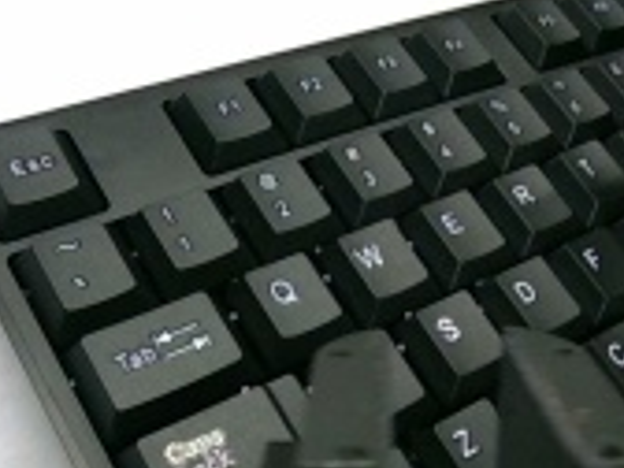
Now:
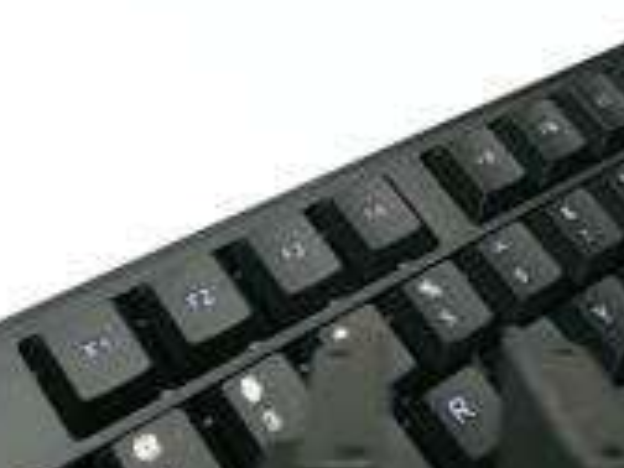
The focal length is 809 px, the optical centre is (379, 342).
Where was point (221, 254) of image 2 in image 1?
[330, 60]
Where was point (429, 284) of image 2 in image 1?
[501, 101]
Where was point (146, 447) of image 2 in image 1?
[268, 182]
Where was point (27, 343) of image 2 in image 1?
[170, 104]
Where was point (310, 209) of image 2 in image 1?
[404, 39]
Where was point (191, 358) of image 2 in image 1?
[303, 127]
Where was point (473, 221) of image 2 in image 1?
[538, 68]
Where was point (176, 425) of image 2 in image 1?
[292, 170]
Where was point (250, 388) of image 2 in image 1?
[353, 153]
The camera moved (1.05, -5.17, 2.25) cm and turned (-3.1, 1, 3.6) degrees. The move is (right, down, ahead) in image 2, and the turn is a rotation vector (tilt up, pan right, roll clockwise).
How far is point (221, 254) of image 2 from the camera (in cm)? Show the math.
Same point in image 1: (330, 60)
Lens distortion: small
Without the rotation = (330, 60) rotated by (3.1, -1, -3.6) degrees = (295, 14)
Parallax in y = 14 - 254 = -240 px
Pixels from centre = 14 - 342 = -328 px
Depth = (focal length * move down - pixels from centre * move ahead) / parallax = (809 * (-5.17) - (-328) * 2.25) / (-240) = (-4182.53 - (-738)) / (-240) = -3444.53 / (-240) = 14.4 cm
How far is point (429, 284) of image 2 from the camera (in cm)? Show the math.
Same point in image 1: (501, 101)
Lens distortion: small
Without the rotation = (501, 101) rotated by (3.1, -1, -3.6) degrees = (472, 46)
Parallax in y = 46 - 284 = -238 px
Pixels from centre = 46 - 342 = -296 px
Depth = (focal length * move down - pixels from centre * move ahead) / parallax = (809 * (-5.17) - (-296) * 2.25) / (-238) = (-4182.53 - (-666)) / (-238) = -3516.53 / (-238) = 14.8 cm
